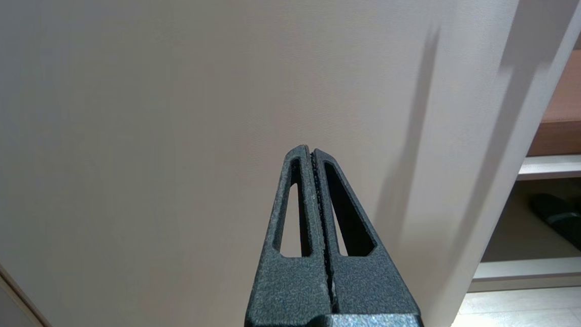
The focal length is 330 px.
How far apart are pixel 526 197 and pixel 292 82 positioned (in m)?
1.085

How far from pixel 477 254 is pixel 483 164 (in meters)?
0.240

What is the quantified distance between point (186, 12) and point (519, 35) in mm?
432

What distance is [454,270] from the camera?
718 mm

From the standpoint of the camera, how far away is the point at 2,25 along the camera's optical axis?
38.6 centimetres

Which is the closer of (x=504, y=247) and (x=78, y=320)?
(x=78, y=320)

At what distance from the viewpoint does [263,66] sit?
0.439 meters

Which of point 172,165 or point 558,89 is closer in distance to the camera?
point 172,165

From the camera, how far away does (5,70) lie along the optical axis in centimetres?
41.2

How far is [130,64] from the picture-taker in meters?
0.422

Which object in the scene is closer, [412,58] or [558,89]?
[412,58]

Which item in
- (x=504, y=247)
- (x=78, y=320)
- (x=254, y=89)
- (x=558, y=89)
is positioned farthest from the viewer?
(x=504, y=247)

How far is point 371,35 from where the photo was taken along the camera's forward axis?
0.430m

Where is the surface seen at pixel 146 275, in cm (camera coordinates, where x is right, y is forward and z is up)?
(-28.8, 64.3, -22.4)

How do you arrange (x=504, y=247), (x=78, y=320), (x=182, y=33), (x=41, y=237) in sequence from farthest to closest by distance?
(x=504, y=247)
(x=78, y=320)
(x=41, y=237)
(x=182, y=33)

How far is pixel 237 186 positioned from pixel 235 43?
0.225m

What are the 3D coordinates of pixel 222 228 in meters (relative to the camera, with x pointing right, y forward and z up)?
(-0.123, 0.589, -0.118)

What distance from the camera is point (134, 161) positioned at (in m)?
0.499

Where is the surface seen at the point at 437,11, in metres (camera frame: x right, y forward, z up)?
(0.184, 0.422, 0.191)

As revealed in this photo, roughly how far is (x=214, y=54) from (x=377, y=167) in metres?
0.307

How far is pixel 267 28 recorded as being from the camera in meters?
0.414

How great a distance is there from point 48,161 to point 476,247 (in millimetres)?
796

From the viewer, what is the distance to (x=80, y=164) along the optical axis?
49.4cm
